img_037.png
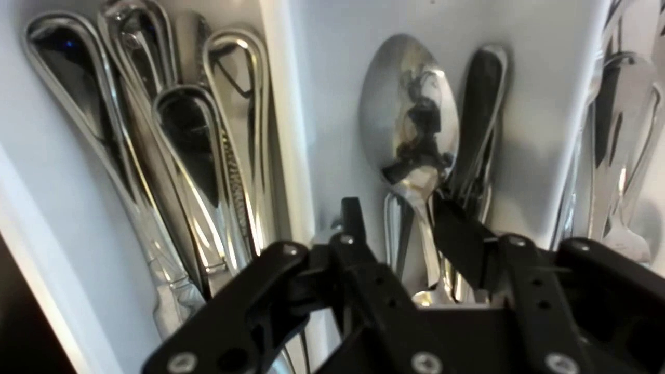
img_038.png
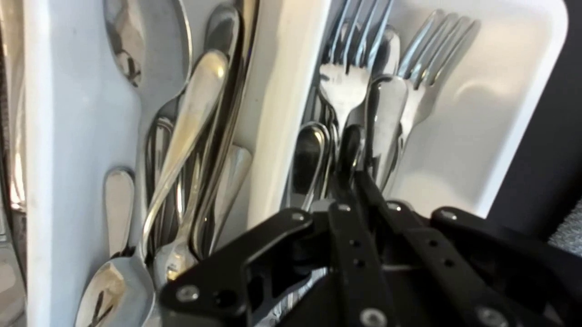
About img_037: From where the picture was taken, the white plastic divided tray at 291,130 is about 13.2 cm away.
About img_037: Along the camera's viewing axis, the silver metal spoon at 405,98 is 15.2 cm out.
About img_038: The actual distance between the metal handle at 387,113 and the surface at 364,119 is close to 1.2 cm.
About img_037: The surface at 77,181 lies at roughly 14.4 cm from the camera.
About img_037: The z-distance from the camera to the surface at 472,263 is 13.4 cm.
